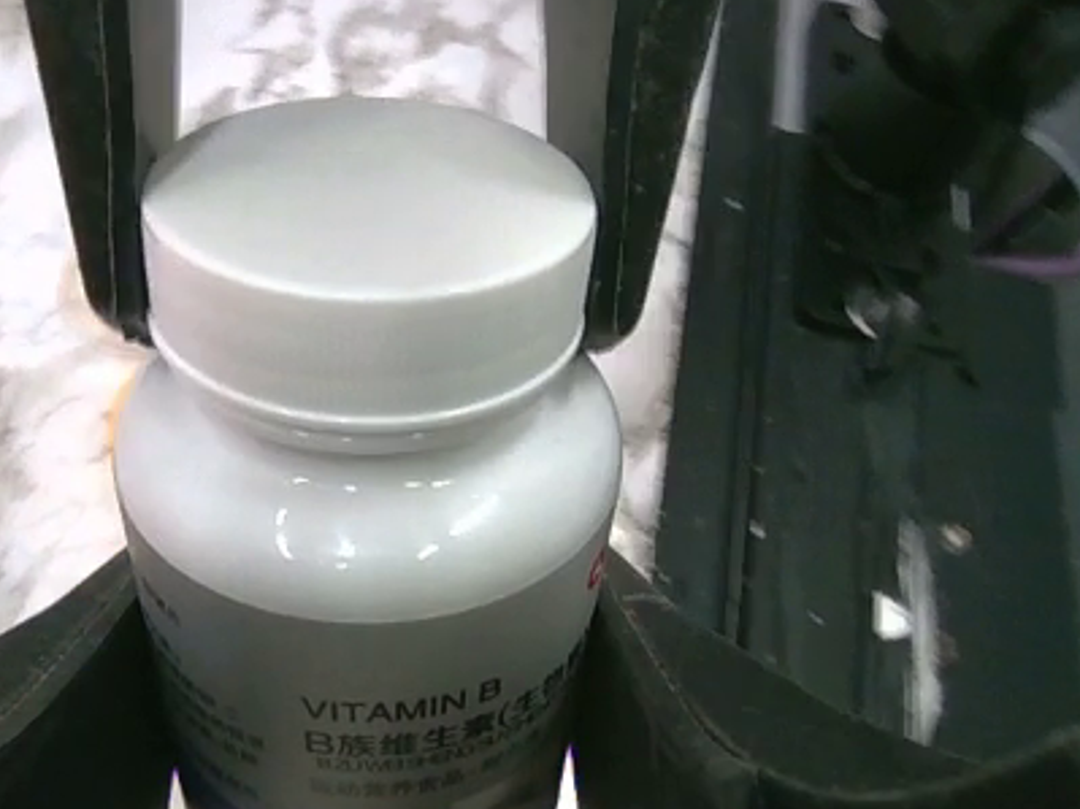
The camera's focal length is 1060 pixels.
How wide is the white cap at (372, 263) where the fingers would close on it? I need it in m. about 0.034 m
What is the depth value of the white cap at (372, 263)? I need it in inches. about 3.1 in
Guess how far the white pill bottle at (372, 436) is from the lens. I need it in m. about 0.081 m
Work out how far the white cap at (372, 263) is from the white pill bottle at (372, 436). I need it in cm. about 1.3 cm
